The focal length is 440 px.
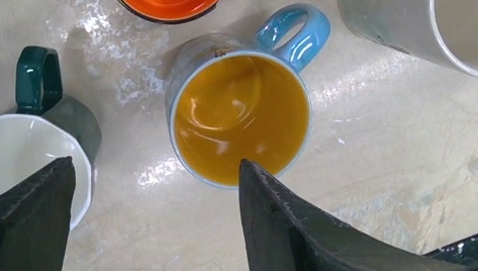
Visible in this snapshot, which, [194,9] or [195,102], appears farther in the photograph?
[195,102]

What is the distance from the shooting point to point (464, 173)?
0.438m

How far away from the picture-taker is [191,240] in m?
0.406

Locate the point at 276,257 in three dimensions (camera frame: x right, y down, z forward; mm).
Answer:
(8, 27, 100)

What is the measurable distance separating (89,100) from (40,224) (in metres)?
0.259

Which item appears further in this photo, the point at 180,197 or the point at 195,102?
the point at 180,197

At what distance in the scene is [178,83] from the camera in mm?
261

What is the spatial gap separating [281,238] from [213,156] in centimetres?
20.4

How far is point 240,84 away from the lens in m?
0.358

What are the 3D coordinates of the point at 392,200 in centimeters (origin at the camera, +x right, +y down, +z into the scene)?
(14.1, 5.9, 43.2)

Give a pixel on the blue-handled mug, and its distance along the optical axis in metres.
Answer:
[239, 116], 0.366 metres

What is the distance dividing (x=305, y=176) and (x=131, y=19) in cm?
20.7

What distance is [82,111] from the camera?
323 mm

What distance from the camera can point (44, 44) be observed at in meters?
0.328

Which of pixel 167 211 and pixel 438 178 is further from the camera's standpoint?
pixel 438 178

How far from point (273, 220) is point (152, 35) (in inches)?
10.73

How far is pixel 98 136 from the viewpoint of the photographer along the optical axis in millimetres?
344

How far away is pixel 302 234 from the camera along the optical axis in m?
0.087

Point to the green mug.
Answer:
[21,154]
